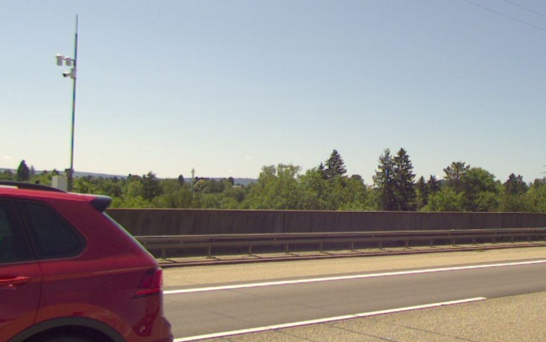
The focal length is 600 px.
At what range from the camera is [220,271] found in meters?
14.7

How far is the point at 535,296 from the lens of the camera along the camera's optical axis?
9.96m

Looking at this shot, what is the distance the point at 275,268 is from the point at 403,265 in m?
3.60

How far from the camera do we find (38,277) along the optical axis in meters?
3.73

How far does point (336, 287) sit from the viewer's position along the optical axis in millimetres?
11397

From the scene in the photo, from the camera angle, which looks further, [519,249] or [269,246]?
[519,249]

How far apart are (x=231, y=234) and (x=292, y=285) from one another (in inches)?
223

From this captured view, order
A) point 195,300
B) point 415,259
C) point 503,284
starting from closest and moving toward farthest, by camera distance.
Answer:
point 195,300, point 503,284, point 415,259

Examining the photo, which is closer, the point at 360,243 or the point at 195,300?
the point at 195,300

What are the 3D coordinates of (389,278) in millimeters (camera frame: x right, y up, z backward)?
(2526, -2236, -12730)

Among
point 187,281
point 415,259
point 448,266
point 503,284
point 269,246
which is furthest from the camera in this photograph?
point 269,246

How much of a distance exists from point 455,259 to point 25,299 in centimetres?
1622

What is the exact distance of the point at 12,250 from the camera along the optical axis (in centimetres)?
372

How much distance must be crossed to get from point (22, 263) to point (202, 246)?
1429 cm

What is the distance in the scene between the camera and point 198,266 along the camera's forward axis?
15731mm

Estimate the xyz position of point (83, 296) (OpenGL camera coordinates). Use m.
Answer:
(-1.16, -0.75, -3.86)

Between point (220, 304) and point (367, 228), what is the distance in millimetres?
12865

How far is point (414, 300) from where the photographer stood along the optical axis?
948 cm

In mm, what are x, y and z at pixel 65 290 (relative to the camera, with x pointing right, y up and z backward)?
(-1246, -704, -3805)

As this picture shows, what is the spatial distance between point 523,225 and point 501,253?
7713mm

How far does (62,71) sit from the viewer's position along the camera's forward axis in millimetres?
15533

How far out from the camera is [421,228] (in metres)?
23.2
